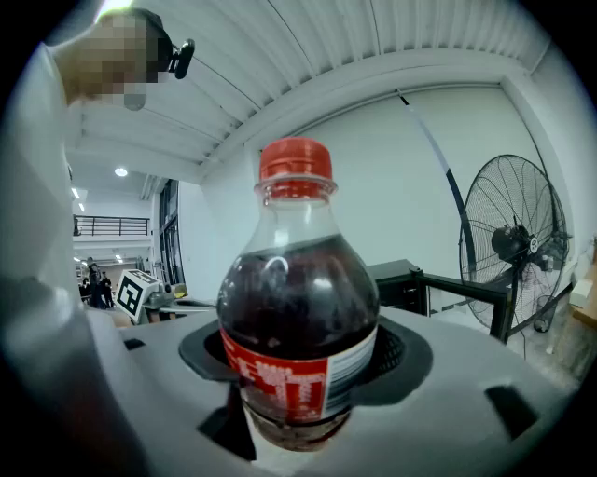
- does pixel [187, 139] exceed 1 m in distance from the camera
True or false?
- true
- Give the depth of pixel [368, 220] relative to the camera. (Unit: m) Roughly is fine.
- approximately 1.2 m
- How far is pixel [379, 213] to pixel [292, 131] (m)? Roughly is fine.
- approximately 1.4 m
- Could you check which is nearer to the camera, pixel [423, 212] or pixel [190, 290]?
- pixel [423, 212]
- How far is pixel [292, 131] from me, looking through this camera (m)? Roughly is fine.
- approximately 1.5 m
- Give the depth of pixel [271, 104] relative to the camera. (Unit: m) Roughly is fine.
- approximately 1.3 m
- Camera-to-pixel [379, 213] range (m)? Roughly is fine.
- approximately 1.1 m
